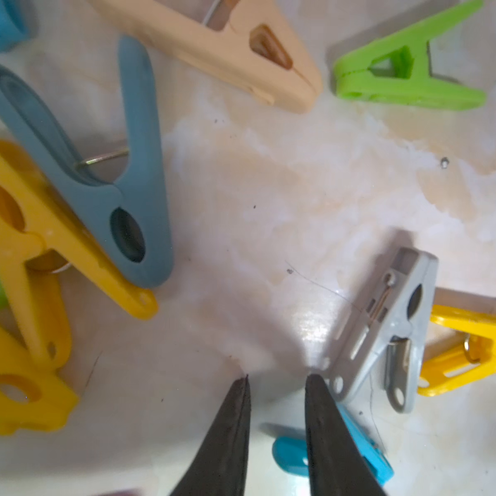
- Please state the horizontal and vertical adjustment that aligns the gripper's axis with the blue clothespin seen at x=104, y=203.
- 4.0 centimeters to the left and 6.6 centimeters up to line up with the blue clothespin seen at x=104, y=203.
- How long is a straight line from the fingertips to the yellow clothespin seen at x=38, y=240?
- I estimate 8.1 centimeters.
- Report the depth value at the blue clothespin seen at x=104, y=203.
- Somewhere near 6.5 centimeters.
